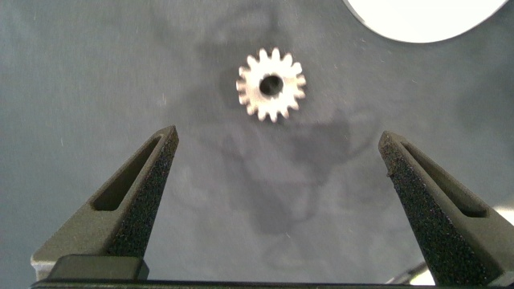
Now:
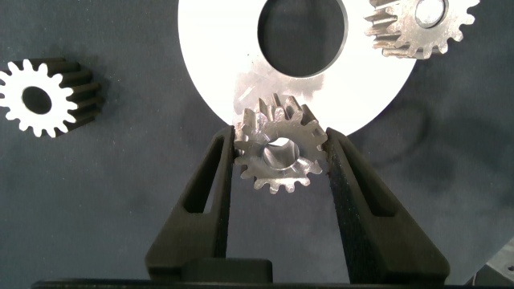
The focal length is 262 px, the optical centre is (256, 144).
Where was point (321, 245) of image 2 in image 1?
[359, 159]
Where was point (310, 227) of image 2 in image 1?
[357, 136]
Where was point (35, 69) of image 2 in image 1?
out of view
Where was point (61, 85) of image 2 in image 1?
out of view
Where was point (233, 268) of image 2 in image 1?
on the gripper
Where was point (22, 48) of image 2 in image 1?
out of view
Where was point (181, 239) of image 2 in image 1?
on the gripper
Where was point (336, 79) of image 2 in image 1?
out of view
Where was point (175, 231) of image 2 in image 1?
on the gripper
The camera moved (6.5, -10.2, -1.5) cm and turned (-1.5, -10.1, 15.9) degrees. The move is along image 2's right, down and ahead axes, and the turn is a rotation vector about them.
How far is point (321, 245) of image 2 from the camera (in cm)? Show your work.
Match in image 1: (359, 159)
Lens distortion: small
Without the rotation = (359, 159) rotated by (1.5, 10.1, -15.9) degrees = (416, 115)
Shift in y = 115 − 245 = -130 px
Pixels from centre = 115 − 144 = -29 px
Depth = (focal length × move down − pixels from centre × move ahead) / shift = (262 × (-10.2) − (-29) × (-1.5)) / (-130) = (-2672.4 − 43.5) / (-130) = -2715.9 / (-130) = 20.9 cm
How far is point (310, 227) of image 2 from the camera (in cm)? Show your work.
Match in image 1: (357, 136)
Lens distortion: small
Without the rotation = (357, 136) rotated by (1.5, 10.1, -15.9) degrees = (406, 92)
Shift in y = 92 − 227 = -135 px
Pixels from centre = 92 − 144 = -52 px
Depth = (focal length × move down − pixels from centre × move ahead) / shift = (262 × (-10.2) − (-52) × (-1.5)) / (-135) = (-2672.4 − 78) / (-135) = -2750.4 / (-135) = 20.4 cm
